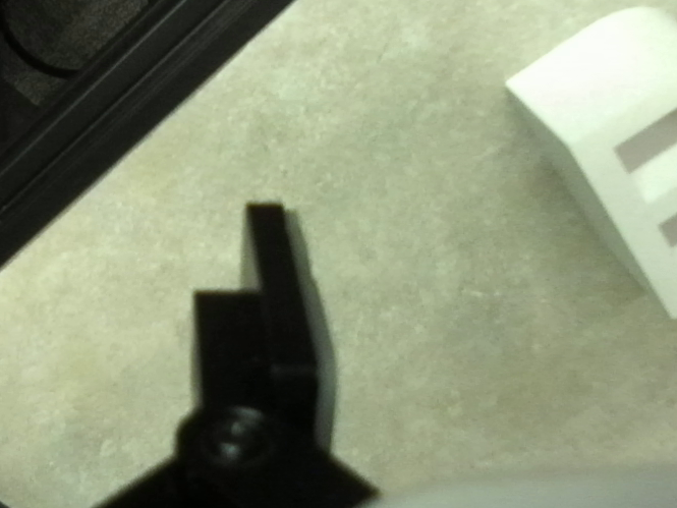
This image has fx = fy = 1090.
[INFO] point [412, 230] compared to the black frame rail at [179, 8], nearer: The black frame rail at [179, 8].
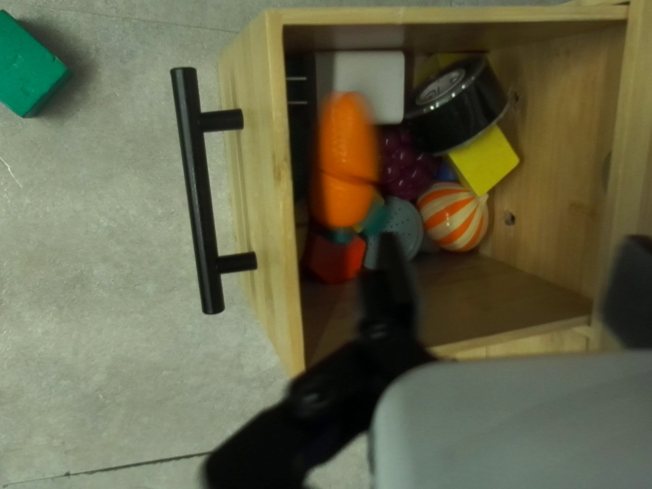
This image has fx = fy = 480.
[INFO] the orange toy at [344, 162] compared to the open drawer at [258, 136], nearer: The open drawer.
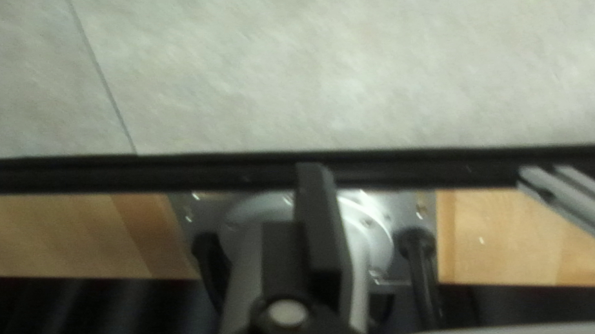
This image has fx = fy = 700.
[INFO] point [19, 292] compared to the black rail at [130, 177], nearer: The black rail at [130, 177].
